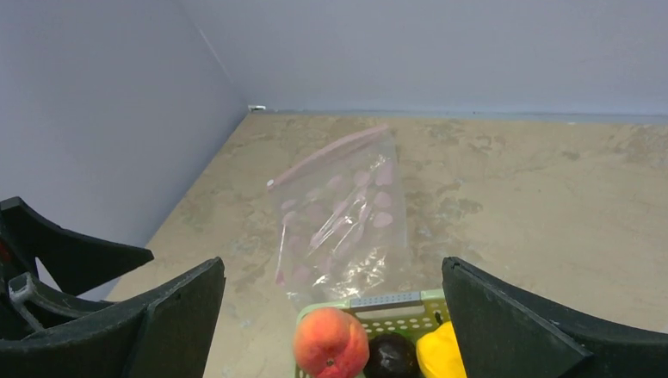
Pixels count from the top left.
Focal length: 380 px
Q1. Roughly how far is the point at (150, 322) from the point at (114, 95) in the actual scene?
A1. about 750 mm

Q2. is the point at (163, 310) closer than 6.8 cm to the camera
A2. no

